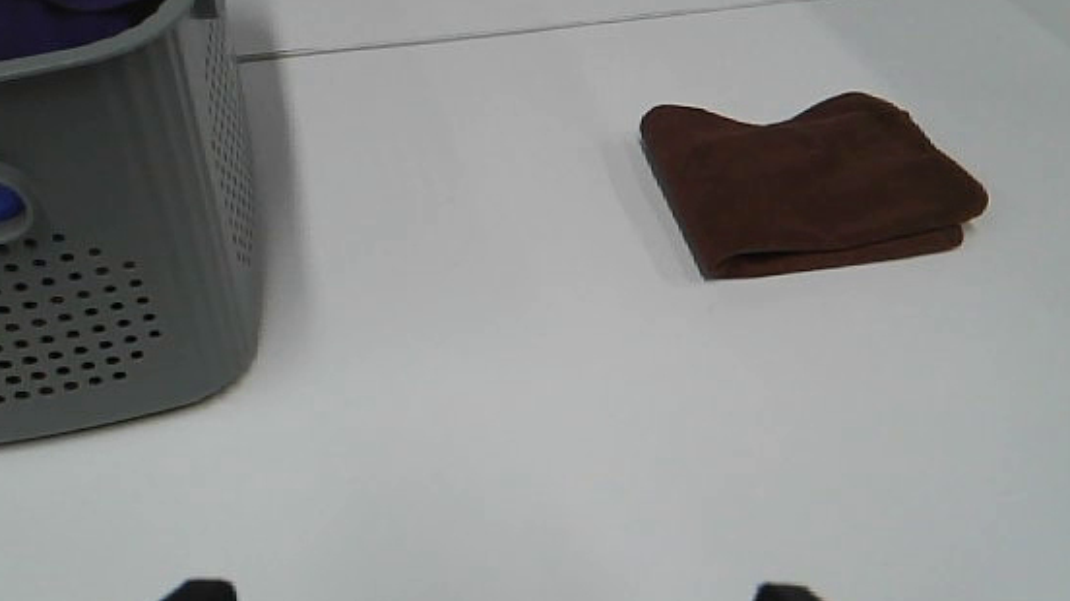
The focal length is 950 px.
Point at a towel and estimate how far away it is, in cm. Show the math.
Pixel: (811, 183)
Endpoints: (663, 194), (967, 173)
Apparent size = sqrt((967 - 663)^2 + (194 - 173)^2) = 305 px
Real size ≈ 17.7 cm
Distance = focal length * real size / apparent size = 950 * 17.7 / 305 = 55.1 cm
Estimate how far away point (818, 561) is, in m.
0.415
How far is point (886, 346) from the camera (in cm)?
50.1
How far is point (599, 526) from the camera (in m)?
0.426
